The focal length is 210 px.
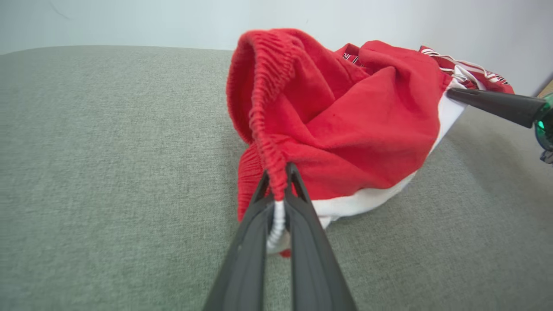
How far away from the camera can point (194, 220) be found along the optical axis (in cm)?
12.4

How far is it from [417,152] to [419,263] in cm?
7.1

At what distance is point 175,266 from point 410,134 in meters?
0.16

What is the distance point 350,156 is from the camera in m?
0.12

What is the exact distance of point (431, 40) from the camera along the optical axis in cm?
61.5

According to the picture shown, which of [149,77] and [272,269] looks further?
[149,77]

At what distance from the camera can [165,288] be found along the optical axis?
0.10 metres

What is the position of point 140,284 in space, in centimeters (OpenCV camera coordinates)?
(-6.6, 6.6, 10.1)

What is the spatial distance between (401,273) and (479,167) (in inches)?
6.38

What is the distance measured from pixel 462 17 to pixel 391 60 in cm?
68.7

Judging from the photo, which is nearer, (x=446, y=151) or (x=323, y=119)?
(x=323, y=119)

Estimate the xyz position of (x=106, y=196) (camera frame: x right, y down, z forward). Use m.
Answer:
(-0.102, 0.028, 0.125)

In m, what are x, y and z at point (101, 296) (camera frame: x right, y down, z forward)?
(-0.082, 0.069, 0.094)

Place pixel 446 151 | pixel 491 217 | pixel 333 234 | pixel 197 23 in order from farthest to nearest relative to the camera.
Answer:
pixel 197 23 → pixel 446 151 → pixel 491 217 → pixel 333 234

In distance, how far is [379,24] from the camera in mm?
548

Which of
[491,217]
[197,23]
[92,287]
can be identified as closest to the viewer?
[92,287]

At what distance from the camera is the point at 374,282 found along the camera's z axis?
11.8cm

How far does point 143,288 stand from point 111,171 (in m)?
0.08

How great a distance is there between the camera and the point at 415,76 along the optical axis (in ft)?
0.53

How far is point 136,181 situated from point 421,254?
19.1 centimetres

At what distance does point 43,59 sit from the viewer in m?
0.24

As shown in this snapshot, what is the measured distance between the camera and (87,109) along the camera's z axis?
17.5cm

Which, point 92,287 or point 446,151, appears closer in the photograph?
point 92,287
